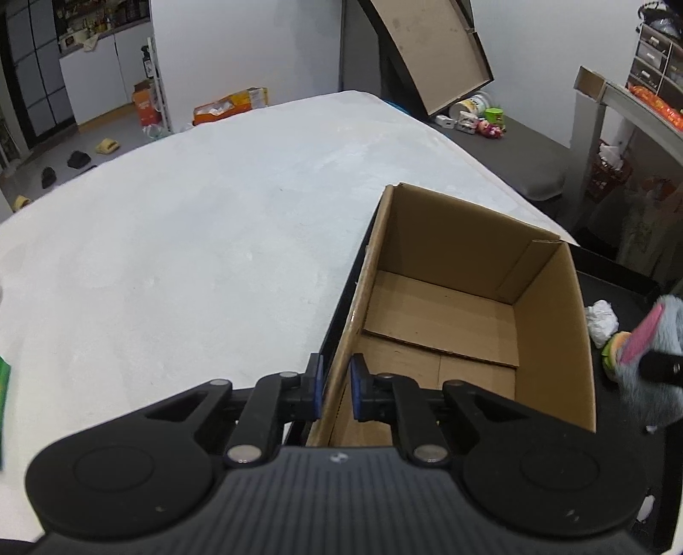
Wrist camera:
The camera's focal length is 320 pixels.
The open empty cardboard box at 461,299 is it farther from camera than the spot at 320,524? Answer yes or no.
Yes

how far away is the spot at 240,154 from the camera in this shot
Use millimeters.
Approx. 422 mm

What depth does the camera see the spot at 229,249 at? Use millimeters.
Approx. 300 mm

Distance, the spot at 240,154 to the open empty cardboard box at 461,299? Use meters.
Approx. 0.36 m

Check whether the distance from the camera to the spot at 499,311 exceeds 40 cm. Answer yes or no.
No

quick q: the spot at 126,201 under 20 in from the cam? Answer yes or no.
Yes

